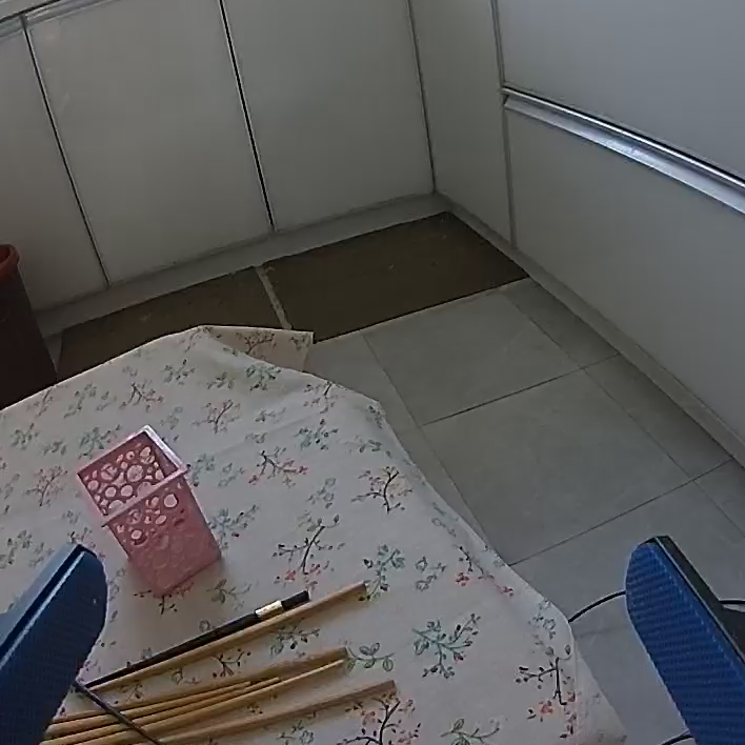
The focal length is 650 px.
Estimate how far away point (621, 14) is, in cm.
68.0
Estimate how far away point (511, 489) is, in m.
0.871
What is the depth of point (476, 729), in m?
0.364
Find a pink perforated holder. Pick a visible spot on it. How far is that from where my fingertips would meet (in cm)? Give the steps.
Where the fingertips would meet: pixel (373, 548), depth ≈ 12.9 cm
Pink perforated holder: pixel (142, 465), depth ≈ 51.2 cm
Ahead = object depth − fingertip depth = 51.2 − 12.9 = 38.3 cm
Right of the fingertips ≈ -18.8 cm
Down from the fingertips ≈ 4.3 cm
Total distance = √(ahead² + right² + down²) = √(38.3² + (-18.8)² + 4.3²) = 42.9 cm
